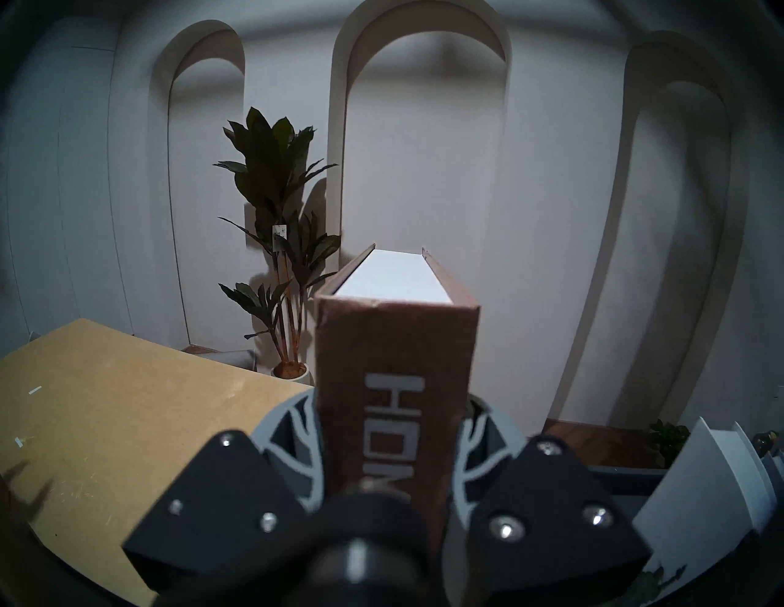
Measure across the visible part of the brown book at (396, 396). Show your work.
Physical size ≈ 4.3 cm
Edges: (317, 386), (466, 406)
Apparent size = √((466 − 317)² + (406 − 386)²) = 150 px
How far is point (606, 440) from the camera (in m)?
1.564
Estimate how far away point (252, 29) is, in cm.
123.2
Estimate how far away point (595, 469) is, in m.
0.374
